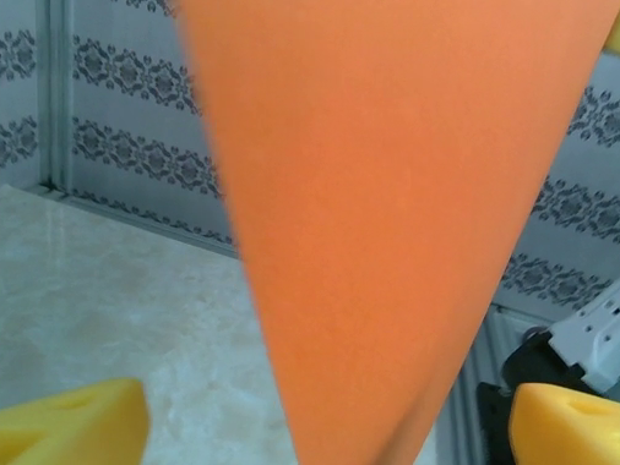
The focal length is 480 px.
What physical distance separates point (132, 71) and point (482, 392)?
69.5 cm

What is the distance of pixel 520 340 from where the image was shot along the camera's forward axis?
2.425 feet

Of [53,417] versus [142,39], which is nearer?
[53,417]

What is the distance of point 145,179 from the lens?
0.841m

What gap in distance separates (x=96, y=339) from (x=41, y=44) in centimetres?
48.3

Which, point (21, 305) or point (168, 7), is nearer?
point (21, 305)

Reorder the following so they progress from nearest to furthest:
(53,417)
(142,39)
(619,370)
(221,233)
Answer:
1. (53,417)
2. (619,370)
3. (142,39)
4. (221,233)

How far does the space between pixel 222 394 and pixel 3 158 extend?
0.524 m

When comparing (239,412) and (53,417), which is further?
(239,412)

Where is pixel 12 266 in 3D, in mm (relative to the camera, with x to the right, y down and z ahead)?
(-377, 43, 620)

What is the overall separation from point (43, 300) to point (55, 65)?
39.7cm

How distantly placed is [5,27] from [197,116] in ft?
0.923

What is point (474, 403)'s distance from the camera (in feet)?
1.964

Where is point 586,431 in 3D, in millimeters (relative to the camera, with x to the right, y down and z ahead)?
(41, 30, 70)

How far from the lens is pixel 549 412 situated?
0.079 m

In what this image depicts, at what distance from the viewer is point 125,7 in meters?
0.722

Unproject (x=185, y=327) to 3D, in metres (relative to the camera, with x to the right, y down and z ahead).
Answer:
(-0.152, 0.117, 0.597)

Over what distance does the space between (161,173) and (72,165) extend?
0.165 metres

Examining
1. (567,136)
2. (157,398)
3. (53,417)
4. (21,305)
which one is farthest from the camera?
(567,136)

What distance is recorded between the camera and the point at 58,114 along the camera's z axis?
800mm

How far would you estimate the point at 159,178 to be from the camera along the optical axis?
83.5cm

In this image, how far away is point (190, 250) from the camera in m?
0.744

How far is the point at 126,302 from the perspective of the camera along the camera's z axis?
0.611 metres
